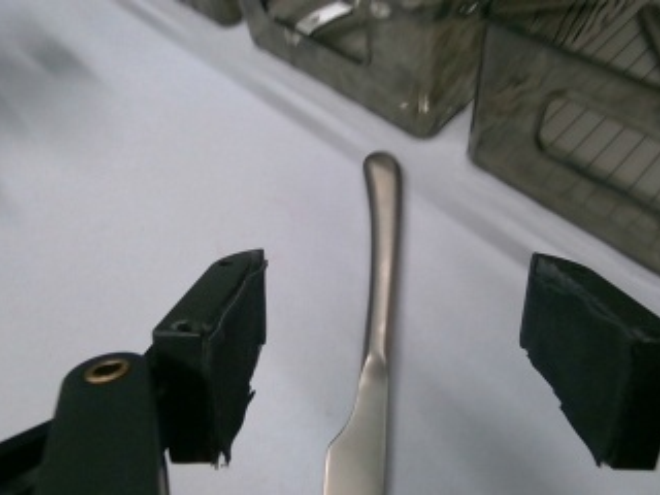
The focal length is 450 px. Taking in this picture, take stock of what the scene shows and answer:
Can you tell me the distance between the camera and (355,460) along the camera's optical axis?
157mm

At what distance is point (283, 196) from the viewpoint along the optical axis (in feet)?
0.742

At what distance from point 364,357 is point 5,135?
10.70 inches

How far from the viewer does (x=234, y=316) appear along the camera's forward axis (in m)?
0.079

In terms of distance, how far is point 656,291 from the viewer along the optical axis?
0.169 m

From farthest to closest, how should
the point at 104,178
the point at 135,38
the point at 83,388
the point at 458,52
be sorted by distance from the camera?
the point at 135,38, the point at 104,178, the point at 458,52, the point at 83,388

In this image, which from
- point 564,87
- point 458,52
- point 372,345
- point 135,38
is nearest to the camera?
point 564,87

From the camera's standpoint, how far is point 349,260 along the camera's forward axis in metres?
0.201

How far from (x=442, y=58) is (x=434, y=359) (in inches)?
5.08

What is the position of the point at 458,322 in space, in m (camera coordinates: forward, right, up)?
(0.177, 0.052, -0.030)

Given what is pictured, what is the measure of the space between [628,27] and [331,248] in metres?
0.215

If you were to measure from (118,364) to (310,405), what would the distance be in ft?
0.368

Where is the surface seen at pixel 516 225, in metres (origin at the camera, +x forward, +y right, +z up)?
(0.195, 0.083, 0.010)

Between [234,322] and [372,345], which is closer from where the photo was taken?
[234,322]

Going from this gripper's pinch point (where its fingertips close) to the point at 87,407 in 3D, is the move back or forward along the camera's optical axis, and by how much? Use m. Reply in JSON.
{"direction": "back", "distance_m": 0.051}

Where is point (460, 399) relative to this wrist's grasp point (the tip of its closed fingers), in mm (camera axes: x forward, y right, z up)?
(50, 34, -49)

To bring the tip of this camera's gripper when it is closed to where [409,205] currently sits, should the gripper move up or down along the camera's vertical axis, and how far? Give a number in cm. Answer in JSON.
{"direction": "up", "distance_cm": 2.6}

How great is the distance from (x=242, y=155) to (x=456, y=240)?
12.4 cm

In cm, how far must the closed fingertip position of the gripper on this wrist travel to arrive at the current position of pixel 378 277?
8.0

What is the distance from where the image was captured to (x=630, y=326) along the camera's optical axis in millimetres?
66

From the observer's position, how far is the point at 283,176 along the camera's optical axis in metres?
0.233

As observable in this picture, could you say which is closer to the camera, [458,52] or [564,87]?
[564,87]

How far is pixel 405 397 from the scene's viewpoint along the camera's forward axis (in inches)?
6.54

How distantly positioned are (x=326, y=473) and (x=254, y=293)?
9.7cm

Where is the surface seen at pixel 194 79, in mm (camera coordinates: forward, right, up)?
(288, -85, 107)

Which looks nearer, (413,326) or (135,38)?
(413,326)

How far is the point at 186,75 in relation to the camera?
29.2 centimetres
